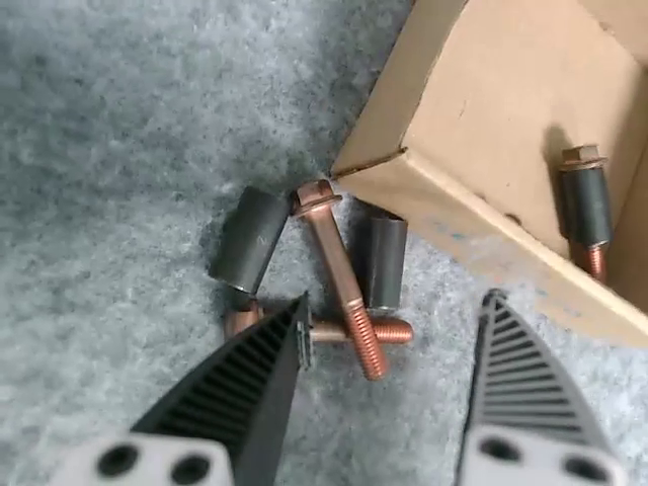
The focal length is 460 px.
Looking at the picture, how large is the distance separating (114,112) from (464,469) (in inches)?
5.70

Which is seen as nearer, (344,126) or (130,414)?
(130,414)

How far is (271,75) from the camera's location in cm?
17.3

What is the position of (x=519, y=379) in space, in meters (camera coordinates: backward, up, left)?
(-0.088, -0.026, -0.037)

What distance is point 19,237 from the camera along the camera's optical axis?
14.1 centimetres

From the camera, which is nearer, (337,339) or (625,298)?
(337,339)

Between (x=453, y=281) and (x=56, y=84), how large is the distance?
0.166 m

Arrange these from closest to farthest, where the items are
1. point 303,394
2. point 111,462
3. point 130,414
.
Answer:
point 111,462 → point 130,414 → point 303,394

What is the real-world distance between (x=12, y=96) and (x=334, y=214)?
11.3 cm

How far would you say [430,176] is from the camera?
0.134 m

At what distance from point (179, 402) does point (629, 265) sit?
0.217 metres

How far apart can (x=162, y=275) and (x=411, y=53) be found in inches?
4.57

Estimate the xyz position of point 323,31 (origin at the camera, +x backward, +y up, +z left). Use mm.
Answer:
(-181, 83, 0)

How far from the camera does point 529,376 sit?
0.290 ft

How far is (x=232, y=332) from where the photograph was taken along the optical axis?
0.508 feet

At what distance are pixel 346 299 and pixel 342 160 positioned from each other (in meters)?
0.051

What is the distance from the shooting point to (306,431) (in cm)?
17.2

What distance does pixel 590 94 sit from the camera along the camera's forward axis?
0.231 m

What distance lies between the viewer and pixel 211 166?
0.163 meters

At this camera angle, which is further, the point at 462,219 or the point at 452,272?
the point at 452,272

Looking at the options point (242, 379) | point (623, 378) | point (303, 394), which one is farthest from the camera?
point (623, 378)

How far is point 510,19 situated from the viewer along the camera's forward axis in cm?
21.3

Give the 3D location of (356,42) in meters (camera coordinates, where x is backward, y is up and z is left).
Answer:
(-0.186, 0.082, -0.013)
